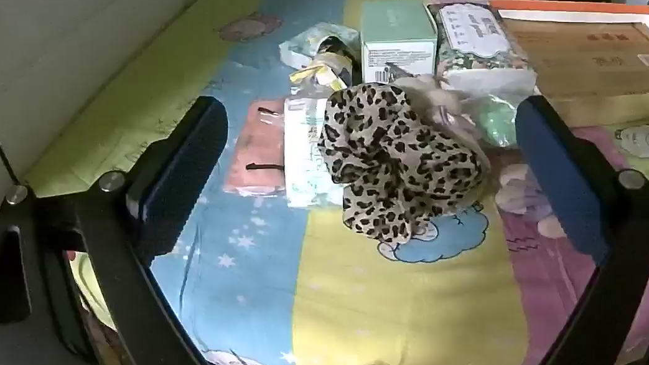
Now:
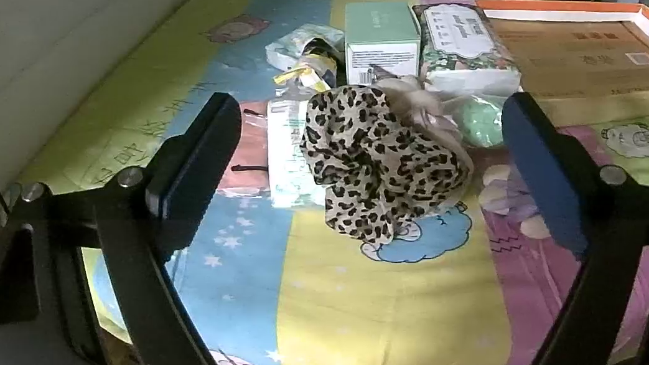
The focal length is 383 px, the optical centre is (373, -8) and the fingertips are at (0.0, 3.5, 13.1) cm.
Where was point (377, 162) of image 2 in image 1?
[396, 161]
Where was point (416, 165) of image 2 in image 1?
[436, 163]
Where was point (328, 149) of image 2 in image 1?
[346, 148]
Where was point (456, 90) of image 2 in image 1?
[472, 89]
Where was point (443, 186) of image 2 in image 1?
[463, 185]
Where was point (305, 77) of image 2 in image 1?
[321, 75]
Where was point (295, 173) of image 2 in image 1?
[312, 172]
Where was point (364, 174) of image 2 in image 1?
[384, 172]
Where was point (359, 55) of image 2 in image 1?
[376, 54]
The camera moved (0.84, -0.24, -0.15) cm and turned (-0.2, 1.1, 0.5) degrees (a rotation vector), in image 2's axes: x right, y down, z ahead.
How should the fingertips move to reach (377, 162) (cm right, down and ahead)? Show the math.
Match in image 1: (396, 161)
Lens distortion: too large to triangulate
Estimated depth ≈ 21.4 cm
Right of the camera ≈ 0.3 cm
Down from the camera ≈ 10.2 cm
Offset = (right, down, depth) - fingertips = (0.3, 10.2, 21.4) - (0.0, 3.5, 13.1) = (0.3, 6.7, 8.3) cm
Would closing now pinch that exact spot? no
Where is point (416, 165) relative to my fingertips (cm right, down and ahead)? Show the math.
Match in image 1: (436, 163)
Lens distortion: too large to triangulate
Estimated depth ≈ 21.7 cm
Right of the camera ≈ 2.7 cm
Down from the camera ≈ 10.6 cm
Offset = (right, down, depth) - fingertips = (2.7, 10.6, 21.7) - (0.0, 3.5, 13.1) = (2.7, 7.1, 8.6) cm
Would closing now pinch that exact spot? no
